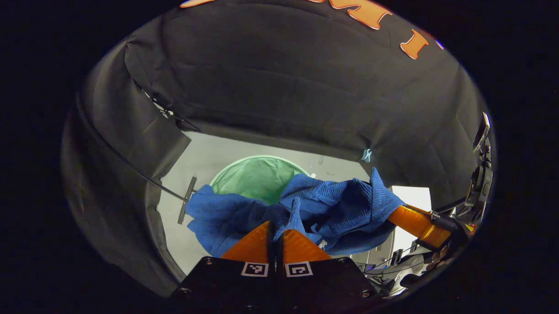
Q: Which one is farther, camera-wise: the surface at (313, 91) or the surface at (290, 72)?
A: surface at (313, 91)
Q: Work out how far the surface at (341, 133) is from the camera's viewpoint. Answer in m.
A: 0.870
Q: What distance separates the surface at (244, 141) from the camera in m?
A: 0.897
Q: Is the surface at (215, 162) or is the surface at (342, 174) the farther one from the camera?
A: surface at (342, 174)
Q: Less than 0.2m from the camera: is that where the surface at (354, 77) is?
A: No.
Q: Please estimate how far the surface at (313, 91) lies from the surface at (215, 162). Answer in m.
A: 0.657
